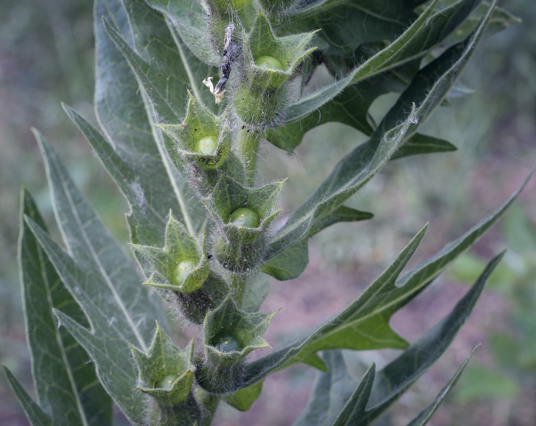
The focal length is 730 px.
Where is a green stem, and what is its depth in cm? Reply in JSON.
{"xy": [248, 152], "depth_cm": 21.5}
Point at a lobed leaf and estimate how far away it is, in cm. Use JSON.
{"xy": [376, 303], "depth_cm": 23.1}
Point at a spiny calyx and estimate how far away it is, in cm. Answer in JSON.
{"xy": [267, 72], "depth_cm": 19.1}
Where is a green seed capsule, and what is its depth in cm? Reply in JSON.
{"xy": [244, 218], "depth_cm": 19.4}
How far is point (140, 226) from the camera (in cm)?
22.5
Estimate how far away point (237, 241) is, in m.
0.197
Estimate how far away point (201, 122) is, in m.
0.193
